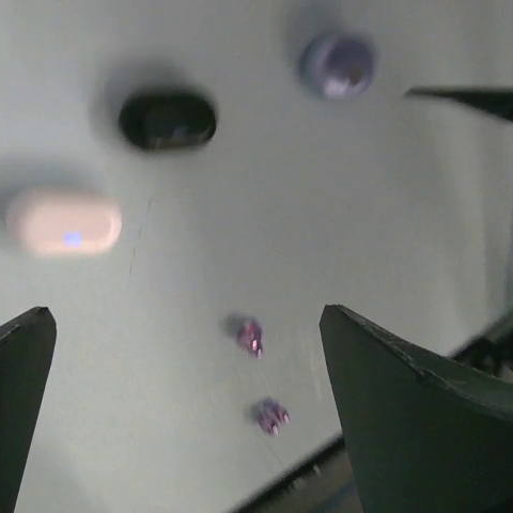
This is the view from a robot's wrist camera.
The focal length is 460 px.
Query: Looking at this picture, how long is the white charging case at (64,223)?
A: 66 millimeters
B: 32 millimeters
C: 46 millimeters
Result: A: 66 millimeters
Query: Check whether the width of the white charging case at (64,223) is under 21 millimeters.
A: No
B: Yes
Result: A: No
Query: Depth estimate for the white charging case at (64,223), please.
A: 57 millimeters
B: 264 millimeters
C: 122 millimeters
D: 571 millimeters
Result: B: 264 millimeters
